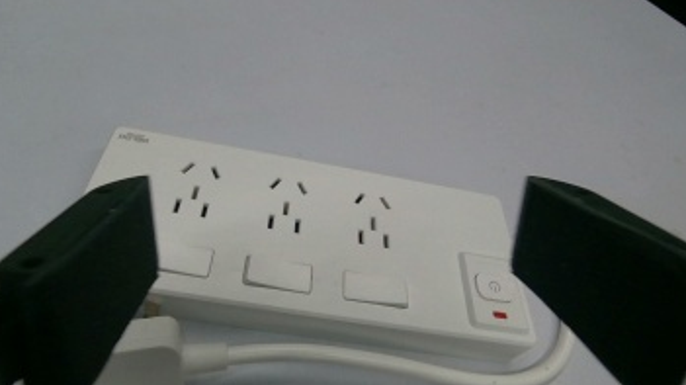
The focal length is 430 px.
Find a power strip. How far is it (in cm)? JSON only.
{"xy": [313, 249], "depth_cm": 19.7}
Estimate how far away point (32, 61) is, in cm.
26.9
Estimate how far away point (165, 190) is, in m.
0.20
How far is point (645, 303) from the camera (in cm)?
7.0
